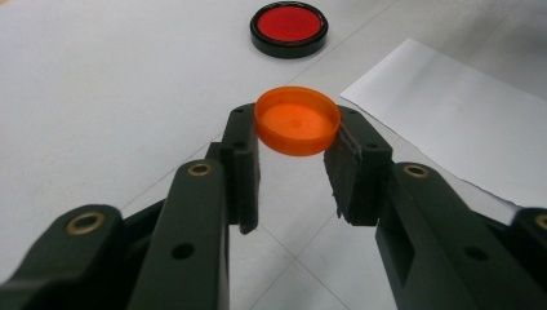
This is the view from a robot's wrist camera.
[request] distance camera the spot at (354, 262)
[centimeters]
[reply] 14.7
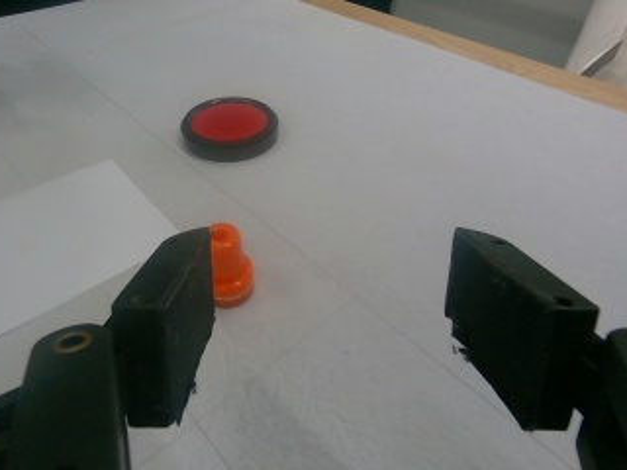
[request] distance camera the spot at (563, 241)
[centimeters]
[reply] 24.5
